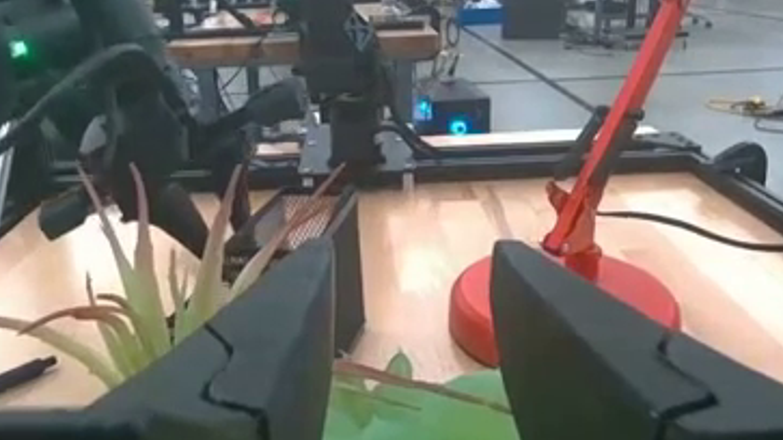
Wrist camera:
> Measured against the red desk lamp located at (570, 244), does the dark pen located at (18, 376) sit left or right in the frame?
Left.
> To get to the dark pen located at (18, 376), does the red desk lamp located at (570, 244) need to travel up or down in the frame?
Down.
